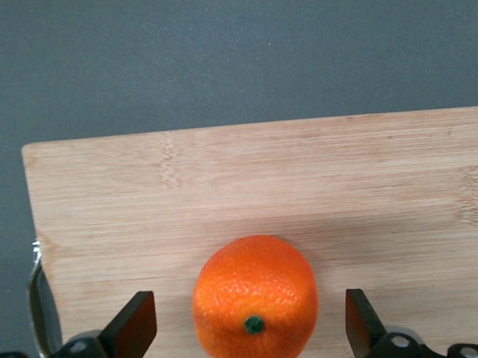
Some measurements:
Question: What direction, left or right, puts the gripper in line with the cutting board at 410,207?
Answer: right

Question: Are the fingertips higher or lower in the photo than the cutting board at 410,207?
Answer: lower

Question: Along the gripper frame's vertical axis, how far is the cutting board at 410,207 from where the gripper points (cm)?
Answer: up: 4.7 cm

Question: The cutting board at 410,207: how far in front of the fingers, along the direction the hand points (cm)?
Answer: 3.9 cm

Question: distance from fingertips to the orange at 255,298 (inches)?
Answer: 0.6 in

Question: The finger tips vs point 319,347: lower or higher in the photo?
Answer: higher

